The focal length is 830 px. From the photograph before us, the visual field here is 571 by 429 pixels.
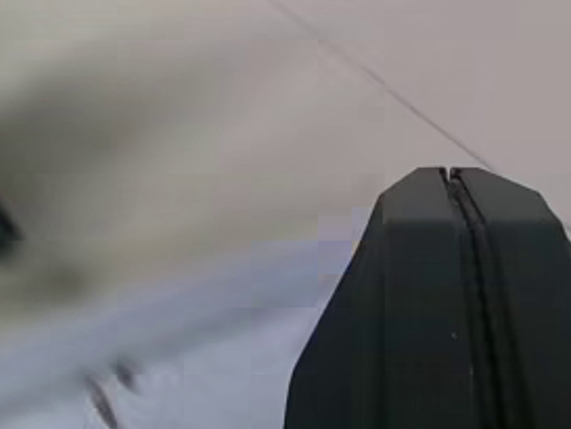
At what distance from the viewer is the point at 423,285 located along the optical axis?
0.232 feet

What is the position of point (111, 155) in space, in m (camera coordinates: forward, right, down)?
(0.294, -0.059, -0.021)

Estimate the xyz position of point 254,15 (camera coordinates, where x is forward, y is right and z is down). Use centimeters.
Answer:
(35.5, -1.3, -8.6)

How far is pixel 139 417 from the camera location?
222mm

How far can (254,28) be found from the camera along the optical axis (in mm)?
348

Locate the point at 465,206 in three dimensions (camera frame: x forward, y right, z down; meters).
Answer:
(0.081, 0.018, -0.001)

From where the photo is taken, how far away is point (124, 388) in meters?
0.232

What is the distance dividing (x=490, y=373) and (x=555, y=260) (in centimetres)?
1.5

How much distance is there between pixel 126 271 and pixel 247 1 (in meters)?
0.155

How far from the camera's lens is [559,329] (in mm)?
66

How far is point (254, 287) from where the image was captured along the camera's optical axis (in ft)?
0.834

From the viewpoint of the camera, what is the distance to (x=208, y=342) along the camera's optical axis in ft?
0.791

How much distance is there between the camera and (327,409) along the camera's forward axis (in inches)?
2.58

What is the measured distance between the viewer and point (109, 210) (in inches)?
10.87
